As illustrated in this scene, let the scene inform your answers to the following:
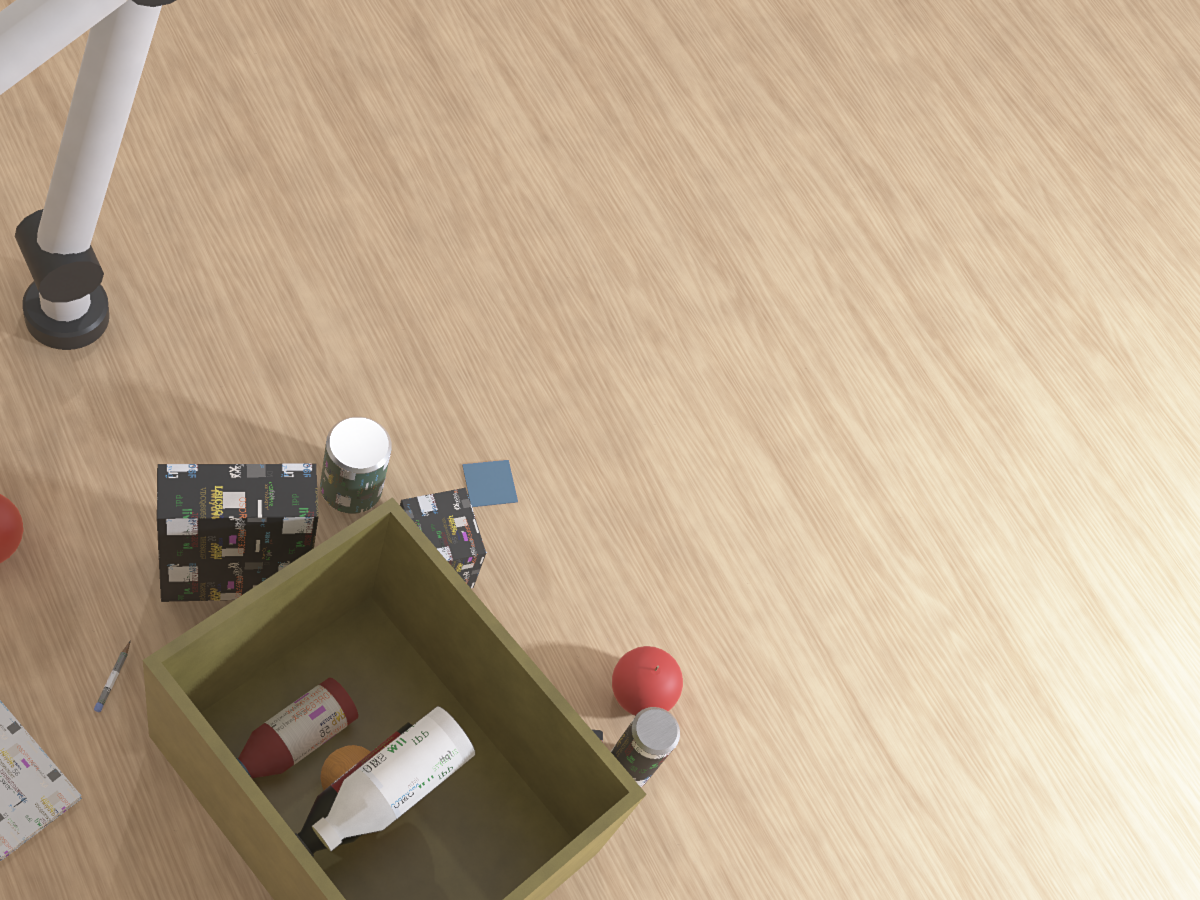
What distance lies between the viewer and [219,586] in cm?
169.9

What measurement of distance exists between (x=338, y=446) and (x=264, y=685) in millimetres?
277

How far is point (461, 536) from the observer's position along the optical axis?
1730 millimetres

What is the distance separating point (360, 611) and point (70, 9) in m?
0.719

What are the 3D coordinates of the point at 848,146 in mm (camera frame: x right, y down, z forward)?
(371, -454, 2298)

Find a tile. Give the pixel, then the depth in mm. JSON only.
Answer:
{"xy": [490, 483], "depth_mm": 1881}

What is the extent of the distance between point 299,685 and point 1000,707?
84.7 centimetres

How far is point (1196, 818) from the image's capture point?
187.4 centimetres

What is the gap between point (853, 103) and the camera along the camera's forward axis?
2345mm

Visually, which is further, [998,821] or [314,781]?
[998,821]

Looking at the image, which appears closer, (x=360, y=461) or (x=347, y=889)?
(x=347, y=889)

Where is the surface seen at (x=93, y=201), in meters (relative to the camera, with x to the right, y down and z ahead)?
(-0.547, -0.269, 1.662)

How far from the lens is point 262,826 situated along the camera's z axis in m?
1.437

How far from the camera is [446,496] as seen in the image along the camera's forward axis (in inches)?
68.94

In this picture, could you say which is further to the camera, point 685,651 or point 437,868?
point 685,651

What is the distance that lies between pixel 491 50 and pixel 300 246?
1.509ft

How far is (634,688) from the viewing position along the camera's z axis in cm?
172.2

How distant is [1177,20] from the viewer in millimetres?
2617

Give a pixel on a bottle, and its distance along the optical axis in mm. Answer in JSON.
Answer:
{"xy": [298, 730], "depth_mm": 1622}
